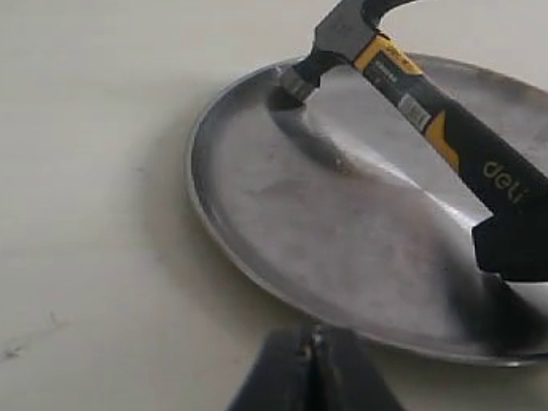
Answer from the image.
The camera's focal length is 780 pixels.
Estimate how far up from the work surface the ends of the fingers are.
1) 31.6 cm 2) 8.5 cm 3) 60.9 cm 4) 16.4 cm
4
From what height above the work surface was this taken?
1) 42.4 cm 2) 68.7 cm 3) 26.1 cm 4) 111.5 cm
3
